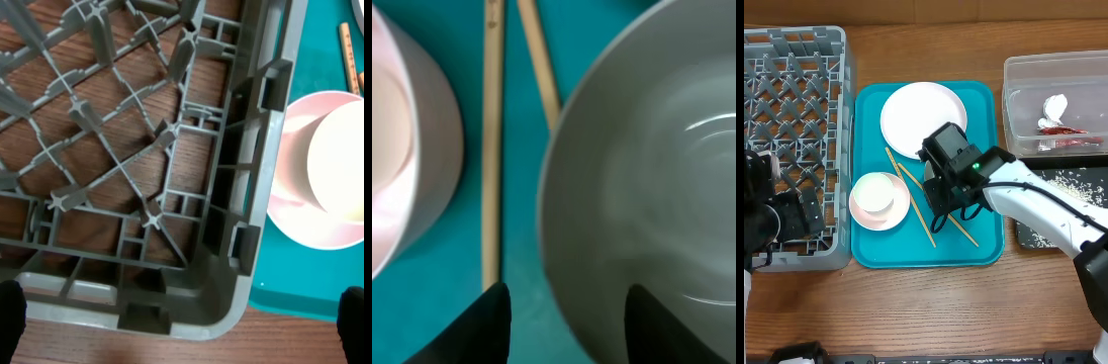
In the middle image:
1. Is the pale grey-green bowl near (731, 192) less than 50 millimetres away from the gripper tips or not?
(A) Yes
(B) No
B
